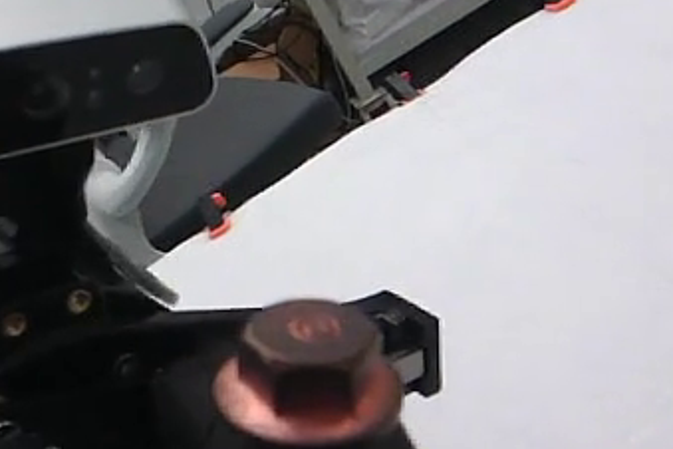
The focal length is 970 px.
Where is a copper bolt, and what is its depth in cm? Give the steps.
Pixel: (308, 378)
Opposite edges: (308, 300), (308, 444)
Apparent size = 444 - 300 = 144 px
Real size: about 1.4 cm
Distance from the camera = focal length * real size / apparent size = 970 * 1.4 / 144 = 9.4 cm
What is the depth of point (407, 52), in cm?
252.9
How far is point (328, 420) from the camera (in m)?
0.09
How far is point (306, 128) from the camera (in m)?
1.64
